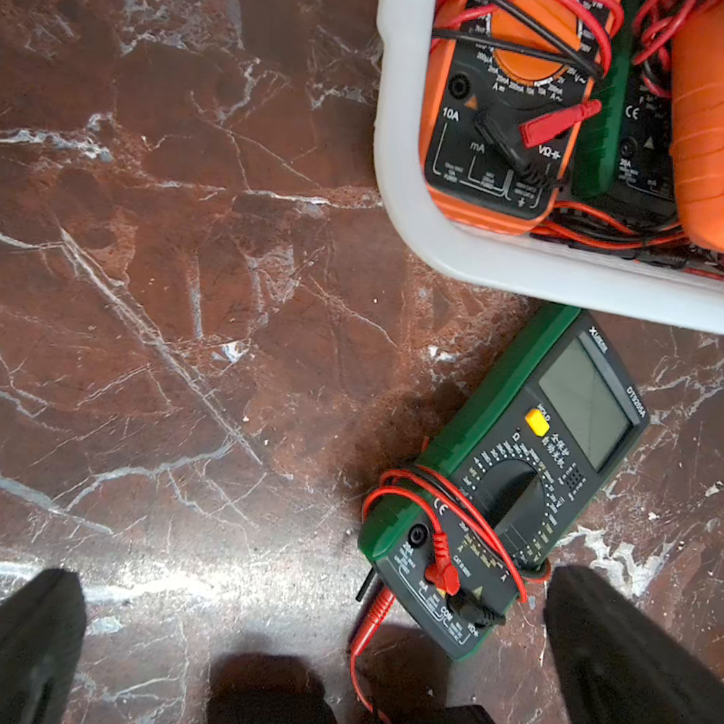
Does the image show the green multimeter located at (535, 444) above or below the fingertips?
Above
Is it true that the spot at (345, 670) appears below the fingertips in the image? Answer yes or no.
Yes
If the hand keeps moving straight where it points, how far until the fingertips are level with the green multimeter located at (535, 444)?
130mm
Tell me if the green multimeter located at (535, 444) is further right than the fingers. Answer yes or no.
Yes
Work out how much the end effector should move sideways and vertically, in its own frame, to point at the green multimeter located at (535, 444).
113mm to the right, 77mm down
